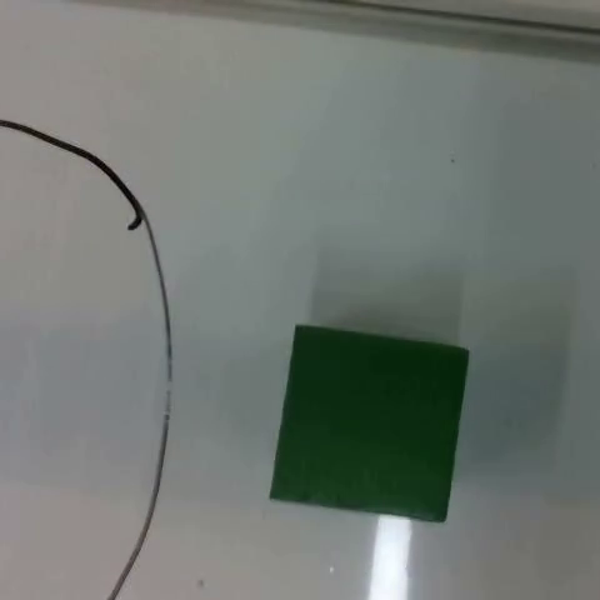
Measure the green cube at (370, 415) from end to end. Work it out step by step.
Real size ≈ 4.8 cm
Edge pixels: (357, 509), (382, 336)
Size in pixels = sqrt((382 - 357)^2 + (509 - 336)^2) = 175 px
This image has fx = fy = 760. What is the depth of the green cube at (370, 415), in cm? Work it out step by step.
Distance = focal length * real size / size in pixels = 760 * 4.8 / 175 = 20.8 cm
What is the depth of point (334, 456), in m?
0.21
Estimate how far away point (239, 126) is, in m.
0.27
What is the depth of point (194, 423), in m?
0.26
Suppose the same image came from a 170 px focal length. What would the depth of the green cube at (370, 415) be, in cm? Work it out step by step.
Distance = focal length * real size / size in pixels = 170 * 4.8 / 175 = 4.7 cm
